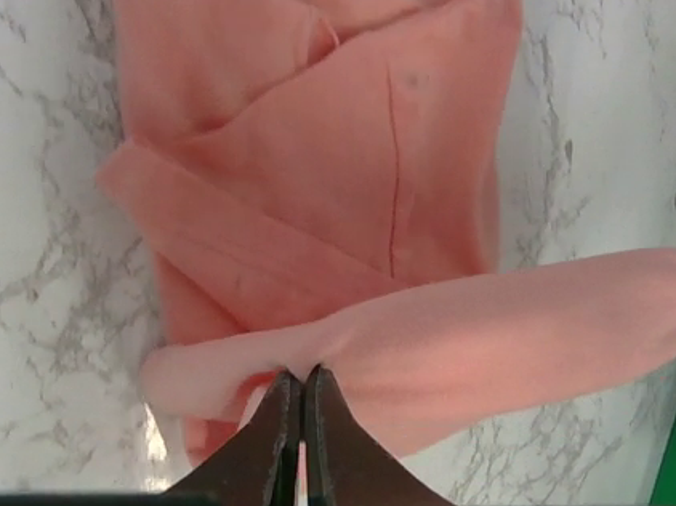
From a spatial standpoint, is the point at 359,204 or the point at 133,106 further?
the point at 359,204

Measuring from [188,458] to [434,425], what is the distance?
0.563ft

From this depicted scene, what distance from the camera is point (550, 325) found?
0.655 ft

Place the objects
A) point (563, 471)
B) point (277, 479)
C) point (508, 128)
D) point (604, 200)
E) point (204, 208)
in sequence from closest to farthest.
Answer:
1. point (277, 479)
2. point (204, 208)
3. point (508, 128)
4. point (604, 200)
5. point (563, 471)

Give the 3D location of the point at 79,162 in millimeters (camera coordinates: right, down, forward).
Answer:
(-108, -38, 260)

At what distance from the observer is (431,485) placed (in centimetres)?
40.6

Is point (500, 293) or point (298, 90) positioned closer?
point (500, 293)

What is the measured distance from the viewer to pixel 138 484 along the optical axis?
0.984ft

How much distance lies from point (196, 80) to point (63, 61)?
0.179ft

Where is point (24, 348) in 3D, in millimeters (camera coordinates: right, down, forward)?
(-135, 41, 261)

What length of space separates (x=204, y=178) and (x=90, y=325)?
8.3 cm

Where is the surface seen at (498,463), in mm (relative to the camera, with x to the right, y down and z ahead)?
(113, 148, 436)

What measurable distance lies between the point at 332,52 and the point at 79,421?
0.21 metres

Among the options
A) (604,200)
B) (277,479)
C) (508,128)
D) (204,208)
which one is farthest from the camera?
(604,200)

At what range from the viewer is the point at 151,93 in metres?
0.27

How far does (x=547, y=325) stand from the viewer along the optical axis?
0.653 feet

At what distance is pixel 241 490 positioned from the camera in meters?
0.07

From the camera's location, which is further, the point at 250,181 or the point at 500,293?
the point at 250,181

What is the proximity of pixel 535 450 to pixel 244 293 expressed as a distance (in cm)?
27.7

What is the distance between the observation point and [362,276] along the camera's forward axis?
1.073 feet

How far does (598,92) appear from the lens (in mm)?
412

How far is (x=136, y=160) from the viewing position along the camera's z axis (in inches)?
10.34

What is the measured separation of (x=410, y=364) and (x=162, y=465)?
7.41 inches
